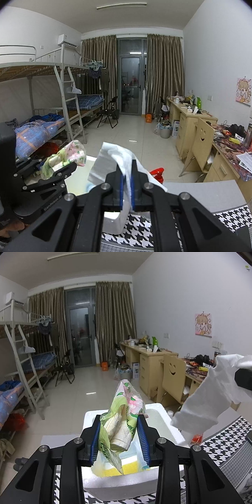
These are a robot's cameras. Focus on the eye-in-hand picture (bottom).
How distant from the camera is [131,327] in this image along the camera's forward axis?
3.46 m

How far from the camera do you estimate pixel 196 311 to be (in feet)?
4.02

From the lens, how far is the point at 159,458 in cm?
6.3

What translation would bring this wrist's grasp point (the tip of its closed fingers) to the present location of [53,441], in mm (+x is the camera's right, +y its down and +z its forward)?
(-249, 179, 192)

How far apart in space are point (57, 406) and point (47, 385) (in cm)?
113.6

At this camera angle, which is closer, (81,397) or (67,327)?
(81,397)

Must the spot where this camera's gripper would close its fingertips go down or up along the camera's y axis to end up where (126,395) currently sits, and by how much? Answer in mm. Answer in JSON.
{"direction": "up", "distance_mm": 26}

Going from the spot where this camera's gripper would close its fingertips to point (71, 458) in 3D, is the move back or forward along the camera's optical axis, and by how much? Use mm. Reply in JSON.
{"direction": "back", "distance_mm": 74}

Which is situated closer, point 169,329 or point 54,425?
point 54,425

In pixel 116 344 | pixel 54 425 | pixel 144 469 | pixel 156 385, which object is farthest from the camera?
pixel 116 344

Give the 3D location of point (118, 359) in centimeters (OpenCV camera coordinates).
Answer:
(-19.8, -47.2, 311.6)

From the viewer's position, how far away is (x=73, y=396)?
203.9 cm

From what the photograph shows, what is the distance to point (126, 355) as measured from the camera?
2.94 m

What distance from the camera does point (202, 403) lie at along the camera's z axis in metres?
0.10

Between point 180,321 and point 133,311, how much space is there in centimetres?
215.4

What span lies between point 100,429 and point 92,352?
3768mm

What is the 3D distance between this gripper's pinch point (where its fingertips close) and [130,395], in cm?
2.8

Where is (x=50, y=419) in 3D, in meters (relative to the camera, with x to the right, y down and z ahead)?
(-1.114, 0.588, 1.422)

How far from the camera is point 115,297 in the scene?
118.84 inches

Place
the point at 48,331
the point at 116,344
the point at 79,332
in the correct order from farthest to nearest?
the point at 79,332 > the point at 116,344 > the point at 48,331

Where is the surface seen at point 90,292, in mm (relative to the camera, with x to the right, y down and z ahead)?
(-1033, -2691, 2893)

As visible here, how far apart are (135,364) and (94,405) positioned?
1224 millimetres

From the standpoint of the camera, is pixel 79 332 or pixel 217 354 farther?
pixel 79 332

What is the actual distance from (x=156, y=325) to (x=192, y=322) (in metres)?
1.12

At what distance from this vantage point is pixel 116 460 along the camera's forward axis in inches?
3.31

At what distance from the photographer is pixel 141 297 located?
105.40 inches

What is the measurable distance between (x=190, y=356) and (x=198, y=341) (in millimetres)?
266
